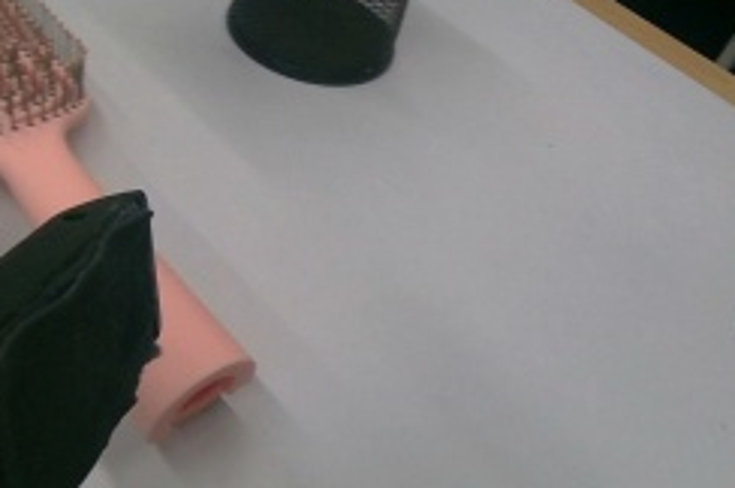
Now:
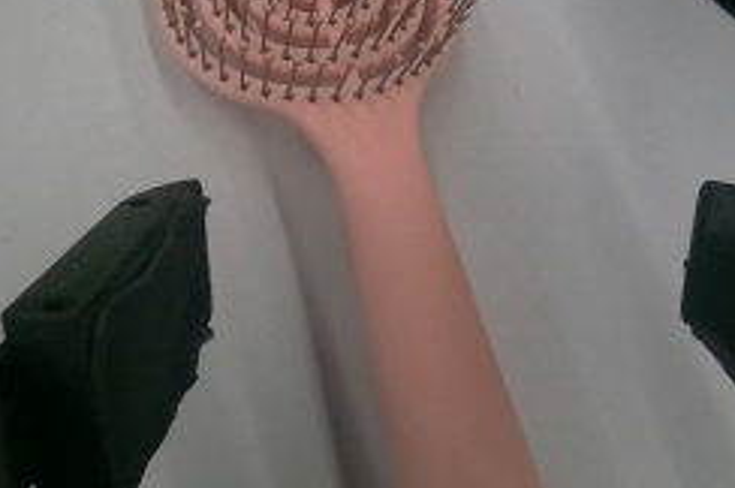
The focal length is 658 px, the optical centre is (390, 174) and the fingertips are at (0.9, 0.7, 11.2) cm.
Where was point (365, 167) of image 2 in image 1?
[30, 167]
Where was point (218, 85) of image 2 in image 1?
out of view
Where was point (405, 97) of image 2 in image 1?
[50, 126]
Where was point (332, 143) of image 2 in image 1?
[0, 158]
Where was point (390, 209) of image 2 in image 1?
[57, 193]
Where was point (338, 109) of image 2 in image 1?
[0, 138]
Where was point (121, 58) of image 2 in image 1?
out of view
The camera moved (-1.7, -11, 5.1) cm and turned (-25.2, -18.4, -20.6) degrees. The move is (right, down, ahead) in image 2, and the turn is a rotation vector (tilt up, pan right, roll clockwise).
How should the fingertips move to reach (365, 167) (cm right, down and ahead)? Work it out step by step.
Same point in image 1: (30, 167)
Lens distortion: small
With the camera's turn undone = (30, 167) rotated by (25.2, 18.4, 20.6) degrees = (317, -220)
Shift in y = -220 - 167 = -387 px
Pixels from centre = -220 - 174 = -394 px
Depth = (focal length * move down - pixels from centre * move ahead) / shift = (658 * (-11) - (-394) * 5.1) / (-387) = (-7238 - (-2009.4)) / (-387) = -5228.6 / (-387) = 13.5 cm
Right of the camera = (x - centre x) * depth / focal length = (365 - 390) * 13.5 / 658 = -0.5 cm
Down from the camera = (y - centre y) * depth / focal length = (167 - 174) * 13.5 / 658 = -0.1 cm
From the fingertips = (right, down, depth) - fingertips = (-0.5, -0.1, 13.5) - (0.9, 0.7, 11.2) = (-1.4, -0.8, 2.3) cm
Between the fingers? no
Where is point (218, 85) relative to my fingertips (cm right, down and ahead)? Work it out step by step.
Same point in image 1: out of view, so can't triangulate
Depth ~ 13.9 cm
Right of the camera = (x - centre x) * depth / focal length = (218 - 390) * 13.9 / 658 = -3.6 cm
Down from the camera = (y - centre y) * depth / focal length = (85 - 174) * 13.9 / 658 = -1.9 cm
From the fingertips = (right, down, depth) - fingertips = (-3.6, -1.9, 13.9) - (0.9, 0.7, 11.2) = (-4.5, -2.6, 2.7) cm
Between the fingers? no
